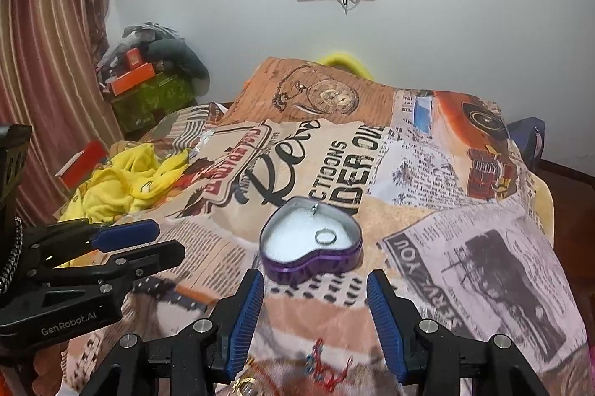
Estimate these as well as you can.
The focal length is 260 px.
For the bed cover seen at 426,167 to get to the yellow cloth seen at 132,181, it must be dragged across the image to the left.
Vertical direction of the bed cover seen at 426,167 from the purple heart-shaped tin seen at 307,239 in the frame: up
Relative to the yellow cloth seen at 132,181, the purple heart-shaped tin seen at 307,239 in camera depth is closer.
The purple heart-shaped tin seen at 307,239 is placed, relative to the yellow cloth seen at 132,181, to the right in this shot.
